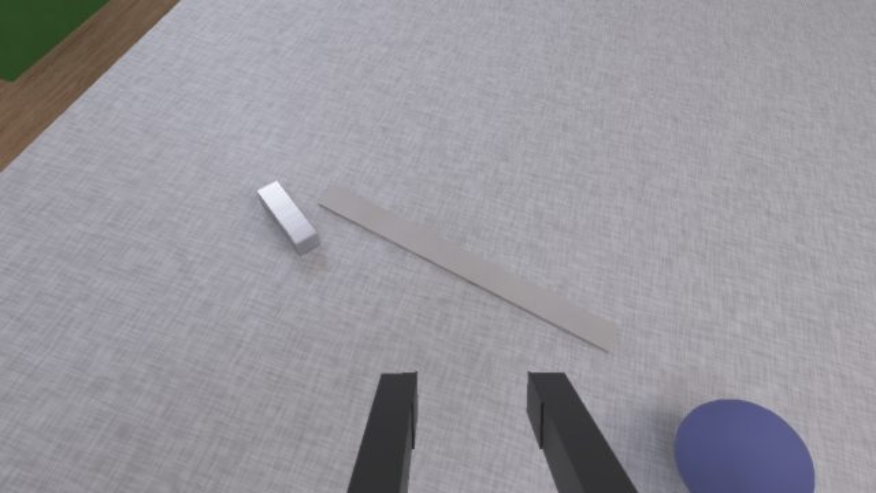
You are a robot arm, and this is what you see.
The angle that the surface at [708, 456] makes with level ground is 63°.
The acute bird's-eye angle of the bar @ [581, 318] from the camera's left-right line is 27°.
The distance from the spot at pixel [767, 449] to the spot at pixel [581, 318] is 126 mm.
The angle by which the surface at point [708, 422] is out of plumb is 26°.
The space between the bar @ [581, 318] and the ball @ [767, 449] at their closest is 58 mm.
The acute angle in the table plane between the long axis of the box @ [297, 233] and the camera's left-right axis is 51°.
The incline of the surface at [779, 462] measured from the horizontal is 9°.
